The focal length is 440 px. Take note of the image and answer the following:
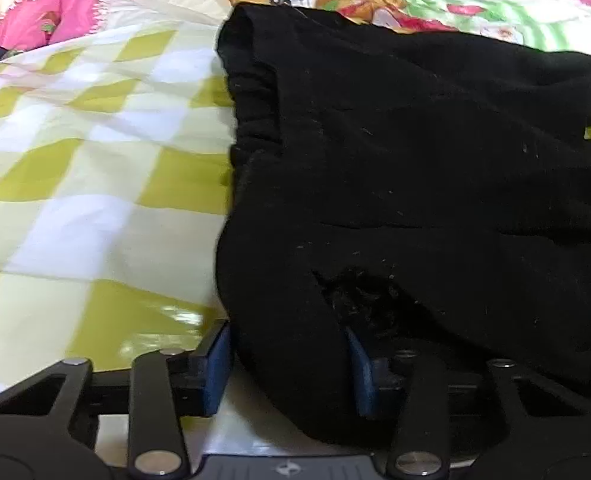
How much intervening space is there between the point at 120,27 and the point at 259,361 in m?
0.466

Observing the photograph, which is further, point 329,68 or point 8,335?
point 329,68

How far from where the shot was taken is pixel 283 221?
0.183 metres

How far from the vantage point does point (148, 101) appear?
0.994 feet

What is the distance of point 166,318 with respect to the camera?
16.4 cm

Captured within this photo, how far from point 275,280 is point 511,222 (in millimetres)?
123

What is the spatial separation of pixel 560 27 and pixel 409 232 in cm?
55.3

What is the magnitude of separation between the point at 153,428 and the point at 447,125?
0.226 metres

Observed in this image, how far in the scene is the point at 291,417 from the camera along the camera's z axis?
129 mm

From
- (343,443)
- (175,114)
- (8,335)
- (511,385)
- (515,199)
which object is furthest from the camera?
(175,114)

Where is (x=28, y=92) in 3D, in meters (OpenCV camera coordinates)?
(-0.242, -0.132, 0.331)

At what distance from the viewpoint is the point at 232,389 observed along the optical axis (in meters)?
0.146

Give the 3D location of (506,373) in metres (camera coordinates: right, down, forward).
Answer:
(0.047, 0.030, 0.088)

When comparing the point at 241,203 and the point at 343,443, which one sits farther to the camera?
the point at 241,203

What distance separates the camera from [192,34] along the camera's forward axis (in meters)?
0.393

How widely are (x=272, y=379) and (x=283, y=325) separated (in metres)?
0.018

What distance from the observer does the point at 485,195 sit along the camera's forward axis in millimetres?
206

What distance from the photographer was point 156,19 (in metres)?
0.442

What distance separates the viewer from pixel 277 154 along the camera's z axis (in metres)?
0.222

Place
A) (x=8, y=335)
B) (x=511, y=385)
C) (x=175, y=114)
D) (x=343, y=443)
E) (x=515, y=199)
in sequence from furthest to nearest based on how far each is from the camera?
(x=175, y=114)
(x=515, y=199)
(x=8, y=335)
(x=343, y=443)
(x=511, y=385)

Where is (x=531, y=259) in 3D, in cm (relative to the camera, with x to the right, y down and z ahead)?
(10.7, 0.9, 18.0)

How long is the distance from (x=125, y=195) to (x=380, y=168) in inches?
5.20
